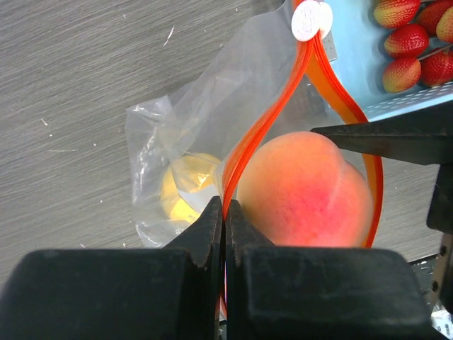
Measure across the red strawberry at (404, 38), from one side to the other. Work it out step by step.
True span ≈ 3.5 cm
Opposite edges: (399, 28), (413, 57)
Apparent span = √((413 - 399)² + (57 - 28)²) = 32 px
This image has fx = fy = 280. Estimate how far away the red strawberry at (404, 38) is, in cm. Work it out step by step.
Depth = focal length · true span / apparent span = 280 · 3.5 / 32 = 30.6 cm
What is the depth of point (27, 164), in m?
0.350
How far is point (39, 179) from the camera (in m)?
0.353
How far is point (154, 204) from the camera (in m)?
0.354
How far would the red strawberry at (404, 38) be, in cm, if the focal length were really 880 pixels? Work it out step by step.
Depth = focal length · true span / apparent span = 880 · 3.5 / 32 = 96.2 cm
